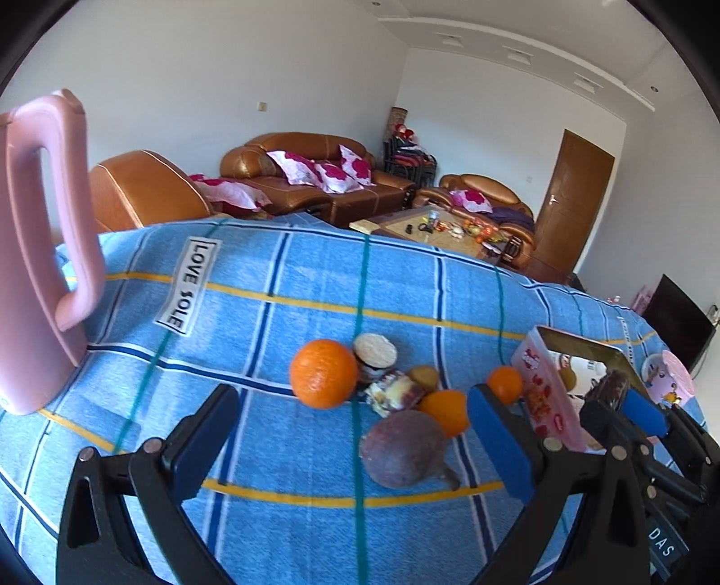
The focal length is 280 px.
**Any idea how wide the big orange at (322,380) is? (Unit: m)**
About 0.045m, judging by the image.

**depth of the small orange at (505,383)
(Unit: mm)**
The depth is 198mm.

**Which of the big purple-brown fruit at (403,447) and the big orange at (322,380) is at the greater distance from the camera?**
The big orange sits farther back.

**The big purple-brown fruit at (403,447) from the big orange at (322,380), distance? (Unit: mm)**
That's roughly 65mm.

